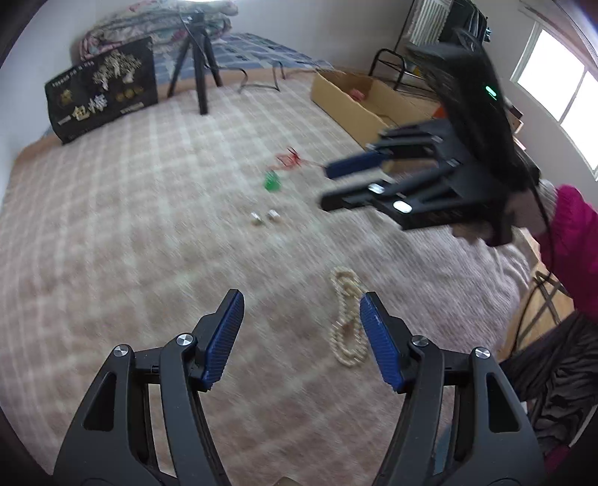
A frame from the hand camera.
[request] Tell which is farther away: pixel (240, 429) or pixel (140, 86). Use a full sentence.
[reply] Of pixel (240, 429) and pixel (140, 86), the more remote from the camera is pixel (140, 86).
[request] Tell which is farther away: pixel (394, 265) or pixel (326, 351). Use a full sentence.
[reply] Of pixel (394, 265) and pixel (326, 351), the more remote from the camera is pixel (394, 265).
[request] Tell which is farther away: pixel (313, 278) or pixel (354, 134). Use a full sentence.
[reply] Of pixel (313, 278) and pixel (354, 134), the more remote from the camera is pixel (354, 134).
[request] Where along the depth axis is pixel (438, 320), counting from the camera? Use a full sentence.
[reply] The distance from the camera to pixel (438, 320) is 20.0 cm.
